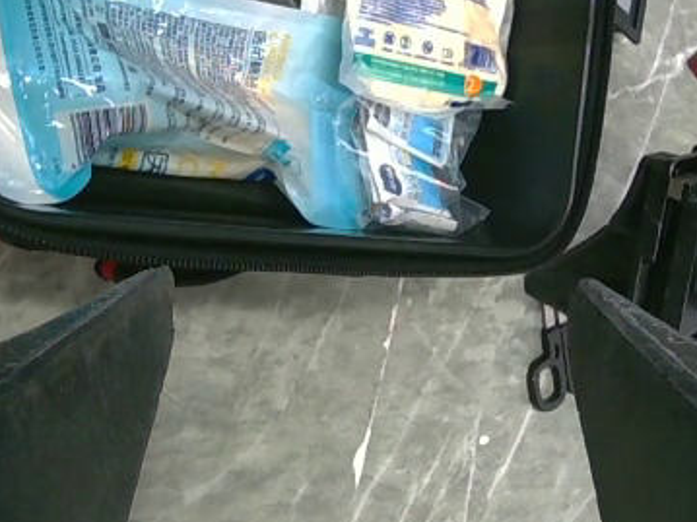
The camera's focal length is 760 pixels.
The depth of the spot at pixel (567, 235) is 12.3 in.
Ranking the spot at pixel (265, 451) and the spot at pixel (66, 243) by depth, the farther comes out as the spot at pixel (265, 451).
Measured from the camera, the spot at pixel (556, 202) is 12.6 in away.
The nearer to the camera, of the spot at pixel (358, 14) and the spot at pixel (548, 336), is the spot at pixel (358, 14).
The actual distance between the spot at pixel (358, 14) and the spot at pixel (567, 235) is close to 4.9 in.
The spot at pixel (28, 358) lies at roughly 4.0 in from the camera.
